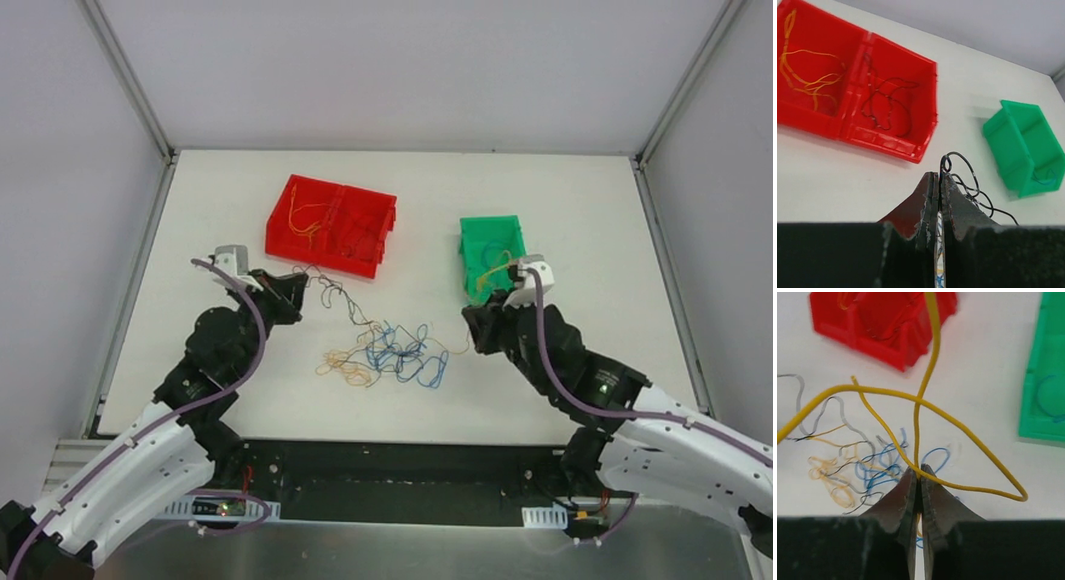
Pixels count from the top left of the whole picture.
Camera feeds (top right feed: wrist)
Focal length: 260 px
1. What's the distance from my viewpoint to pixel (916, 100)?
Around 464 millimetres
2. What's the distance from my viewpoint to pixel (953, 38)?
Around 695 millimetres
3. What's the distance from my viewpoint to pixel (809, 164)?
Around 345 millimetres
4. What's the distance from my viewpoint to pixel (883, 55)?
Around 433 millimetres
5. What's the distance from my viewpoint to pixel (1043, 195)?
Around 521 millimetres
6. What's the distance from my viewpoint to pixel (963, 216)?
Around 82 millimetres
